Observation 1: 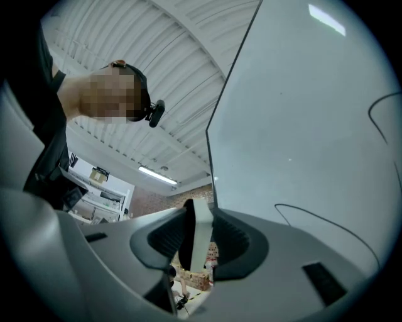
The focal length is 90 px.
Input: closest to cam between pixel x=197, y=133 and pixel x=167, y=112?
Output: pixel x=167, y=112
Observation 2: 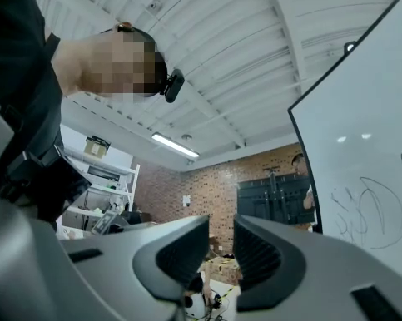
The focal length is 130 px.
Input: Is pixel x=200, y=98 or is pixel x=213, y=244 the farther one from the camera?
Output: pixel x=213, y=244
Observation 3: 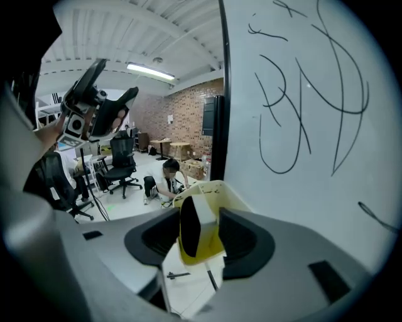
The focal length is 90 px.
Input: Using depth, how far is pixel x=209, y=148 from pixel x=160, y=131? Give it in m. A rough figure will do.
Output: about 2.5 m
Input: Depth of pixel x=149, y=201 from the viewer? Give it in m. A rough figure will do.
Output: about 1.4 m
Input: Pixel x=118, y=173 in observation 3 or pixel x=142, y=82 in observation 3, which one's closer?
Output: pixel x=118, y=173 in observation 3
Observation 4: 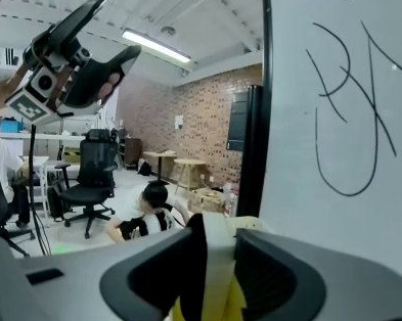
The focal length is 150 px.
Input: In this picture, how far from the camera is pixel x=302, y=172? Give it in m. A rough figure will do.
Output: about 0.1 m
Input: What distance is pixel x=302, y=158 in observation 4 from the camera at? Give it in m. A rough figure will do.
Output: about 0.1 m
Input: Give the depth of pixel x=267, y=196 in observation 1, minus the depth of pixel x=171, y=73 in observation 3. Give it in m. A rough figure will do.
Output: -2.2 m
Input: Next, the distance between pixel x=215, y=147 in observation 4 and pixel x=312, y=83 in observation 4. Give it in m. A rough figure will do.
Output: about 2.8 m
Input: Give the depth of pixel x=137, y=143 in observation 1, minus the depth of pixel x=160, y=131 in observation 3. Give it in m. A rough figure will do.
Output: -1.8 m
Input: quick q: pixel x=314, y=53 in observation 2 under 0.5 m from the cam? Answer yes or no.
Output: no
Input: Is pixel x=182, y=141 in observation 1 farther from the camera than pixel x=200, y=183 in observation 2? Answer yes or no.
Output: no
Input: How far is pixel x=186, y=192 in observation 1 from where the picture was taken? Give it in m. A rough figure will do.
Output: about 3.3 m
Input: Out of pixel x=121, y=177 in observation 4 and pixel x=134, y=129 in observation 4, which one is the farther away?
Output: pixel x=134, y=129 in observation 4
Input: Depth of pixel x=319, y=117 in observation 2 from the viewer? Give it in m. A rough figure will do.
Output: about 0.4 m
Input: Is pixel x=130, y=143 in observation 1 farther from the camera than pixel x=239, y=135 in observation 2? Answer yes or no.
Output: no
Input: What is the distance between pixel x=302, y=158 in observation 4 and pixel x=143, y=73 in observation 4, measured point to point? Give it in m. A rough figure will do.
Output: about 3.7 m
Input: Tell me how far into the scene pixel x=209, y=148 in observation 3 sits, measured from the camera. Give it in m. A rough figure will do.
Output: about 2.6 m
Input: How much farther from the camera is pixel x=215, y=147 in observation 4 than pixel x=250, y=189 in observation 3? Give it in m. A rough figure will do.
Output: 2.8 m
